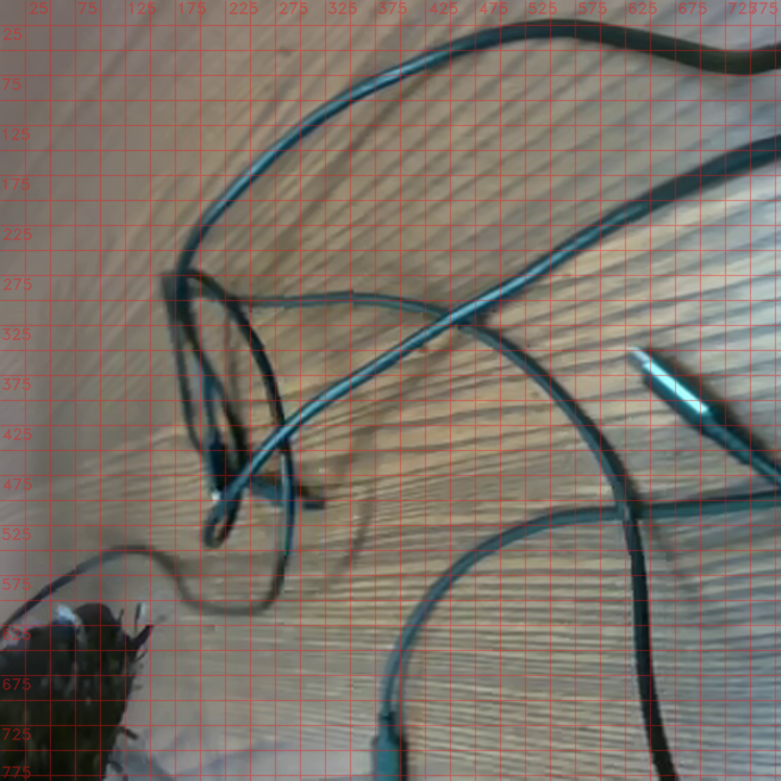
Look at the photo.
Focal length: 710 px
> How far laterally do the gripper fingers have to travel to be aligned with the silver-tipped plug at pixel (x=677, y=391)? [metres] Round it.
Right by 0.05 metres
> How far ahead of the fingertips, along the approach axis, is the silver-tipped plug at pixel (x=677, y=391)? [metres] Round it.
0.10 metres
